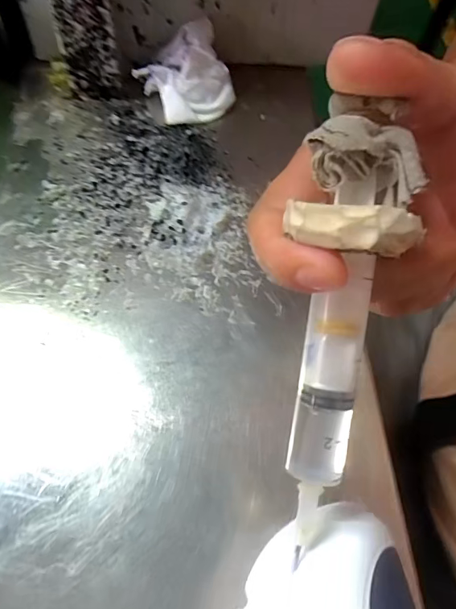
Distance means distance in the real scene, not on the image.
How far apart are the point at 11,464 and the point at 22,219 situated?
6.10 inches

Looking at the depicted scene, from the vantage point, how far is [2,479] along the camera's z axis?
0.227 meters

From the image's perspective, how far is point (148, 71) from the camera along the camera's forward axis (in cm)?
33.7

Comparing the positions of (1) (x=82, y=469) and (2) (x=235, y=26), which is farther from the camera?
(2) (x=235, y=26)

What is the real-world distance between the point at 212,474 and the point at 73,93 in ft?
0.980

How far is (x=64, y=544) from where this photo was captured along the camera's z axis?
216 mm

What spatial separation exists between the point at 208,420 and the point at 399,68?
7.36 inches

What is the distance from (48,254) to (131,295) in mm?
61

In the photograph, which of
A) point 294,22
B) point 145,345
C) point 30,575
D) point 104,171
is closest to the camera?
point 30,575

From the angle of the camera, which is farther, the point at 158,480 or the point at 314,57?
the point at 314,57

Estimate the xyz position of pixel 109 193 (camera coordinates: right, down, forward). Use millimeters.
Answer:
(-82, -76, 314)

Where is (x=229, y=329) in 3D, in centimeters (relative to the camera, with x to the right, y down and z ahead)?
(0.1, 1.5, 27.3)

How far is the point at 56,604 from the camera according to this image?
8.03 inches

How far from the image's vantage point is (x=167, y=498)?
0.230m

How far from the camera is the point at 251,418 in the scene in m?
0.247

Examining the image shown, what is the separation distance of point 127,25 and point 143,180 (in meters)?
0.132

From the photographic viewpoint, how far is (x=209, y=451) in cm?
24.0

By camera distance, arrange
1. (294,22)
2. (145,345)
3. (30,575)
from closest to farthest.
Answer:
(30,575) → (145,345) → (294,22)

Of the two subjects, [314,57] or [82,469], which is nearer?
[82,469]

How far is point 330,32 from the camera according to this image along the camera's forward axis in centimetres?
36.5

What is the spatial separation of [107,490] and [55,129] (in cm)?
25.8

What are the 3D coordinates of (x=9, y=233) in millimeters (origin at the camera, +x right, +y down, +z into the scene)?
(-142, -46, 294)

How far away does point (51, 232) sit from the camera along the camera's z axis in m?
0.296
